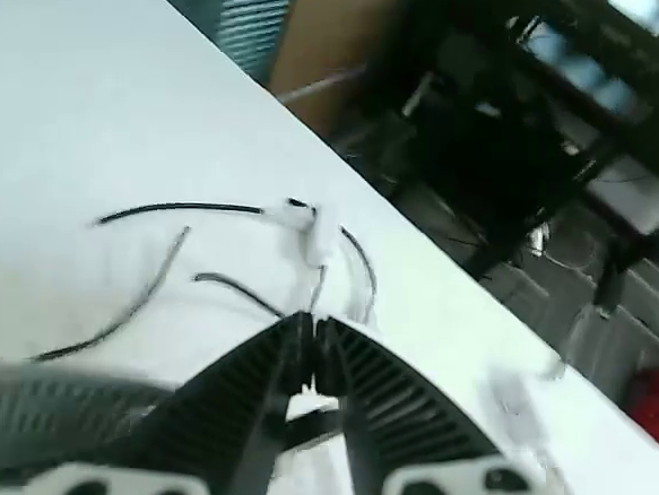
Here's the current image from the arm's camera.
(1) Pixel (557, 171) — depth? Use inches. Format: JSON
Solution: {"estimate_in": 54.6}
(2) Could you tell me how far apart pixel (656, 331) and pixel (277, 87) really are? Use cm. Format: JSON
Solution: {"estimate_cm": 153.1}
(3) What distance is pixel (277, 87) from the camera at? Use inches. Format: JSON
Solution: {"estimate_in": 48.5}
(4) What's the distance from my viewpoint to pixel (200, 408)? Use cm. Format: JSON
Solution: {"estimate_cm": 9.4}
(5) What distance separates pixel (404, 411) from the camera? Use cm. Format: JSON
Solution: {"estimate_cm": 9.8}
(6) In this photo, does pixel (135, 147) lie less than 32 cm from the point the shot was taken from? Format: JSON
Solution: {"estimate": false}
